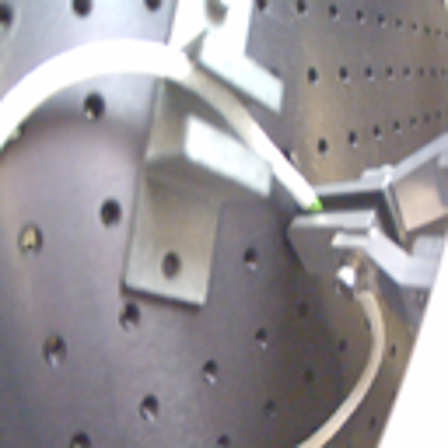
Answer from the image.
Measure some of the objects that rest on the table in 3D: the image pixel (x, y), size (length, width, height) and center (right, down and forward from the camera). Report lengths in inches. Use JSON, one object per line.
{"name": "metal bracket", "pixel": [194, 162], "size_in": [1.8, 1.1, 1.1], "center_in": [-0.3, -0.2, 4.1]}

